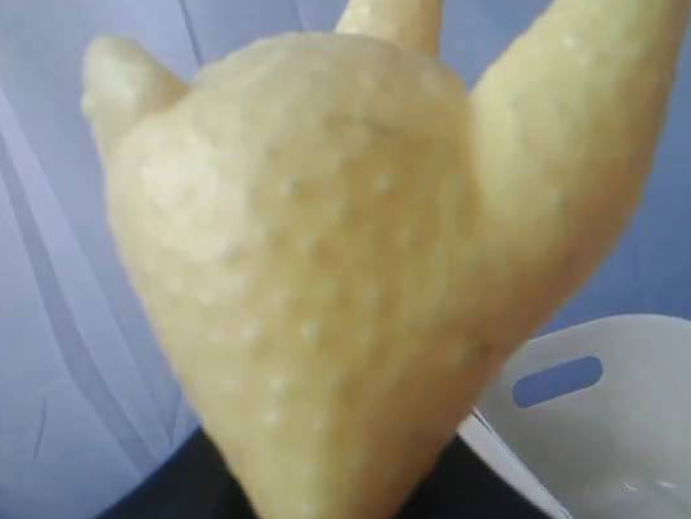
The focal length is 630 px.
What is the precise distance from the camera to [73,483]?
1.979ft

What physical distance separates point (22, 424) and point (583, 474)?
1.605 feet

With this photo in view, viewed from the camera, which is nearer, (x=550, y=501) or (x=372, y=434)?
(x=372, y=434)

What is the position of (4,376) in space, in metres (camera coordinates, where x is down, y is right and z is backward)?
(0.103, -0.301, -0.555)

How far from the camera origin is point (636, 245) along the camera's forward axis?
67.1 cm

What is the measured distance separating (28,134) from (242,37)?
0.610ft

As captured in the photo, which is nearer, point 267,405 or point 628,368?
point 267,405

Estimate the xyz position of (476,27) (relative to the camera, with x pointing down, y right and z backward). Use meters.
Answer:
(-0.205, 0.116, -0.565)

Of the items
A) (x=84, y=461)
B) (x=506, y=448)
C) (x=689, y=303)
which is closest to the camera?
(x=506, y=448)

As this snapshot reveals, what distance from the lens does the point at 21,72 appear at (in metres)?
0.480

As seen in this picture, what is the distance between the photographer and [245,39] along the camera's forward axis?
0.509 m

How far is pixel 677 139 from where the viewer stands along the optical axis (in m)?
0.646

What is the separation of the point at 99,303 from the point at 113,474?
17.7 cm

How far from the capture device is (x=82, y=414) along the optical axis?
0.578 m

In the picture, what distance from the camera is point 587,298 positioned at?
67.3 centimetres

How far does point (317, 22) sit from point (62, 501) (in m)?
0.503

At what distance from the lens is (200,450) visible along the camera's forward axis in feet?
0.284

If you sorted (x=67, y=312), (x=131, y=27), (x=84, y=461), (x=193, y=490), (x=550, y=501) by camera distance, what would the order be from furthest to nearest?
1. (x=84, y=461)
2. (x=67, y=312)
3. (x=131, y=27)
4. (x=550, y=501)
5. (x=193, y=490)

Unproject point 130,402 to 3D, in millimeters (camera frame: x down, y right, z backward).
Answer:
(132, -198, -582)

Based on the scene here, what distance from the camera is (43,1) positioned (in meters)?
0.468

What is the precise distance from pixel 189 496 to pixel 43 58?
1.617 feet

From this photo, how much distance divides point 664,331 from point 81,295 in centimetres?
47.1

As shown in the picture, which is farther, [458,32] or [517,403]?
[458,32]
